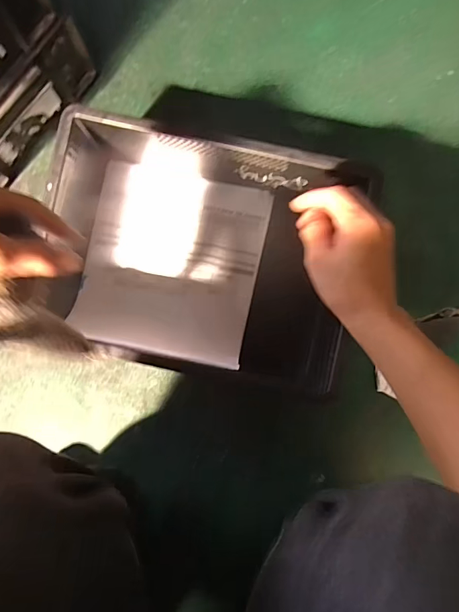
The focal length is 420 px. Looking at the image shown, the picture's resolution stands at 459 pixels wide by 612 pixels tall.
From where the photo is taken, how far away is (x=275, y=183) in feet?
1.638

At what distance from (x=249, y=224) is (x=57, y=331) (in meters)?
0.291

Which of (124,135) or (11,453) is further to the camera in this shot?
(124,135)

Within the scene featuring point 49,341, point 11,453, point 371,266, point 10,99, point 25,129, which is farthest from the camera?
point 25,129

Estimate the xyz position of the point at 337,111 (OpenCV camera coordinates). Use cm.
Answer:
(14.4, -25.8, 56.5)

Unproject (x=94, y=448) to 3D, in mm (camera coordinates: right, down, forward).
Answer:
(-170, 180, 535)

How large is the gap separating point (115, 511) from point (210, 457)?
312mm

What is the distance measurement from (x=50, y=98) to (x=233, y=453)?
0.509 meters

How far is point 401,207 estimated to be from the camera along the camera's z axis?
54.8 centimetres

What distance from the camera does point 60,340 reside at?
355mm

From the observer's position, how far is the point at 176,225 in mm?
548

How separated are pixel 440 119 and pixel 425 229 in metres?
0.155

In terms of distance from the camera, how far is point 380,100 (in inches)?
22.26

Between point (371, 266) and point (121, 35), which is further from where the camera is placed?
point (121, 35)

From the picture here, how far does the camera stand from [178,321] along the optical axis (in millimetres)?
534

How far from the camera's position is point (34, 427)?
542mm

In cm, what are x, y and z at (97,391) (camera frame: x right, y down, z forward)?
(-16.8, 10.9, 54.1)

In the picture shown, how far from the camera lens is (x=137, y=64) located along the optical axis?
1.916 ft

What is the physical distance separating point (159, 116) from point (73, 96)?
121 mm

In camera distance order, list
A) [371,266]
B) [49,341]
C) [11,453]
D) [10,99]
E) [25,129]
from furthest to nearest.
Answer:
[25,129] > [10,99] > [49,341] > [371,266] > [11,453]

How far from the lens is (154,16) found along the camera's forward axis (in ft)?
1.937

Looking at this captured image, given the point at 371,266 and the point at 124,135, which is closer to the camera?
the point at 371,266

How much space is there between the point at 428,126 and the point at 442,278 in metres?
0.204
